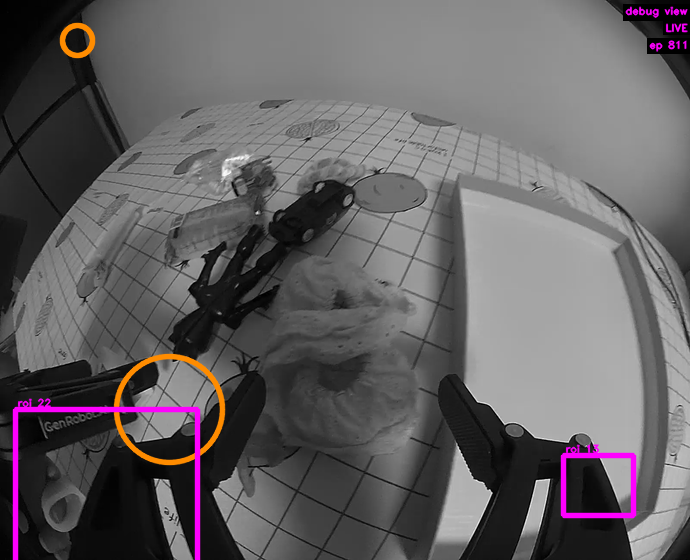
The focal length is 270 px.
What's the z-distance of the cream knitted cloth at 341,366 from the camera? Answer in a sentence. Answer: The range from the camera to the cream knitted cloth at 341,366 is 12 centimetres.
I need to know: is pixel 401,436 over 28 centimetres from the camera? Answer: No
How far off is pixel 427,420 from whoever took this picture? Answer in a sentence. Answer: Along the camera's viewing axis, pixel 427,420 is 14 centimetres out.
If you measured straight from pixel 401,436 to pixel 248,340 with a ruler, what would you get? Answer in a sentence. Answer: A straight line from pixel 401,436 to pixel 248,340 would be 11 centimetres long.
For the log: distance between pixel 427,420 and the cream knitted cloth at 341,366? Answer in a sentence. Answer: From pixel 427,420 to the cream knitted cloth at 341,366 it is 6 centimetres.
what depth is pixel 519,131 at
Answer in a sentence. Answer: Pixel 519,131 is at a depth of 29 centimetres.
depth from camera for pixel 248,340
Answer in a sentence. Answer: Pixel 248,340 has a depth from the camera of 17 centimetres.
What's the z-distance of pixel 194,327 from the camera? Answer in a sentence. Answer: The distance from the camera to pixel 194,327 is 15 centimetres.
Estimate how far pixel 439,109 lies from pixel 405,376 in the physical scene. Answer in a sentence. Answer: Going straight from pixel 405,376 to pixel 439,109 covers 40 centimetres.
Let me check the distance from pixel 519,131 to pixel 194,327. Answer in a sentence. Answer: As the crow flies, pixel 519,131 to pixel 194,327 is 49 centimetres.
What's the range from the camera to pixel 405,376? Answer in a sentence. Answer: The distance from the camera to pixel 405,376 comes out to 12 centimetres.
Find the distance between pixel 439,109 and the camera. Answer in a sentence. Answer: Relative to the camera, pixel 439,109 sits at a depth of 31 centimetres.
